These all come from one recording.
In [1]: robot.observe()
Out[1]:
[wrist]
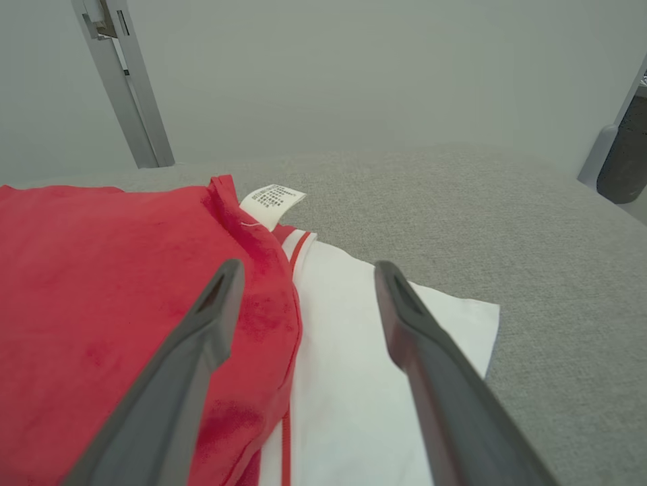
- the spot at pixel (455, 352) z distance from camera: 76 mm
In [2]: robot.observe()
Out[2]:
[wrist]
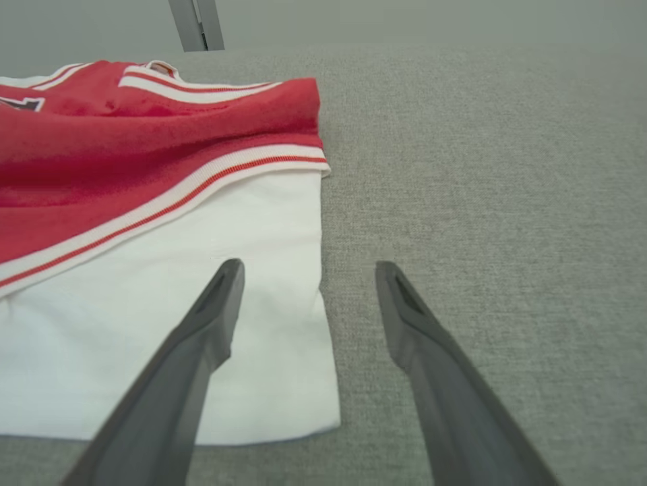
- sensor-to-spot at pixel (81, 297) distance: 120 mm
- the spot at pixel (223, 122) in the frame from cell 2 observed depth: 149 mm
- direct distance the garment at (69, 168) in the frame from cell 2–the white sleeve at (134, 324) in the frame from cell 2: 80 mm
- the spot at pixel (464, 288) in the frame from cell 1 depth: 210 mm
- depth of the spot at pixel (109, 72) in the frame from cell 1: 525 mm
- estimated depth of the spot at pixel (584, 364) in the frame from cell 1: 176 mm
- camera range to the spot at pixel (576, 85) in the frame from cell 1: 683 mm
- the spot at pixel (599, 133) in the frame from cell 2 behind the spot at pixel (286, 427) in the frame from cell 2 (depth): 101 mm
